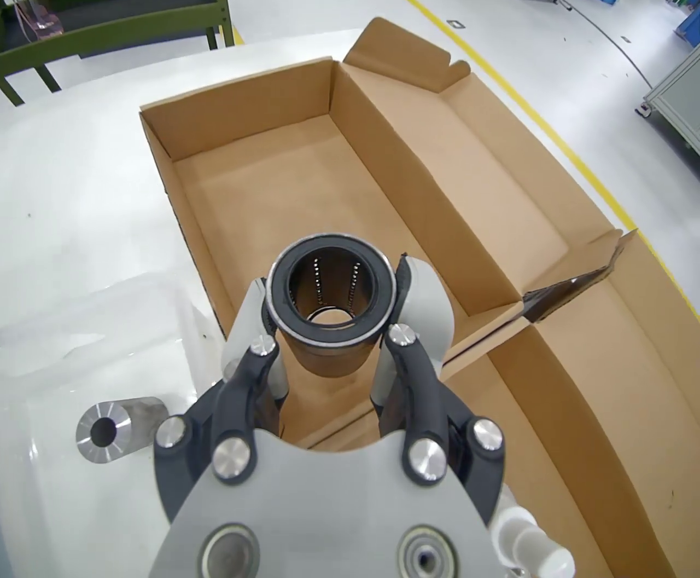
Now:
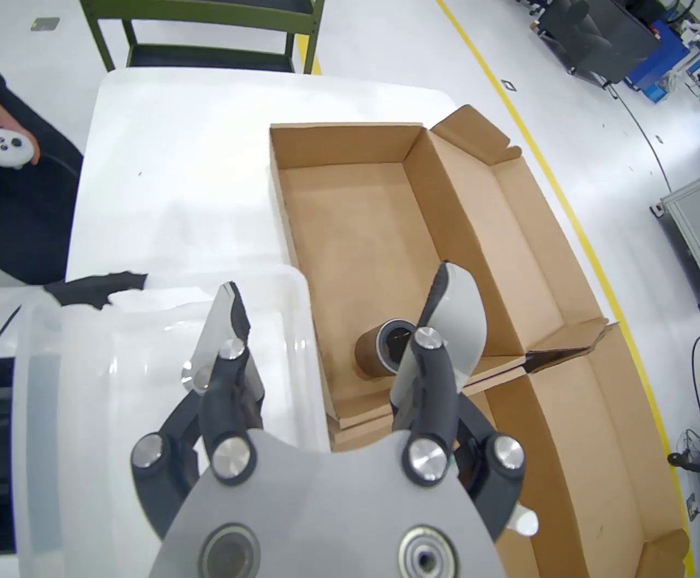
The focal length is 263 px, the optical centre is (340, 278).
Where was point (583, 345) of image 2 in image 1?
[598, 267]
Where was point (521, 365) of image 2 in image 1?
[522, 315]
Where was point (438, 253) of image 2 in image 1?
[393, 205]
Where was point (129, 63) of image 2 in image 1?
hidden
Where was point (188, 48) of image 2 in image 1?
hidden
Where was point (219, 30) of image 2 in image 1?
[143, 53]
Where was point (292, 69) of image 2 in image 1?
hidden
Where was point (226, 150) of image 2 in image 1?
[118, 158]
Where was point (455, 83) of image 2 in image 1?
hidden
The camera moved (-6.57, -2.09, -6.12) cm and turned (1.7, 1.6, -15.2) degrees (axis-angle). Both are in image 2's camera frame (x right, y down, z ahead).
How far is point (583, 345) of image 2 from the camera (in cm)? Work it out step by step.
Match in image 1: (598, 267)
Lens distortion: too large to triangulate
Depth by eye ≈ 24.7 cm
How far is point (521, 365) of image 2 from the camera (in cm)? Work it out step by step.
Match in image 1: (522, 315)
Lens distortion: too large to triangulate
Depth by eye ≈ 26.0 cm
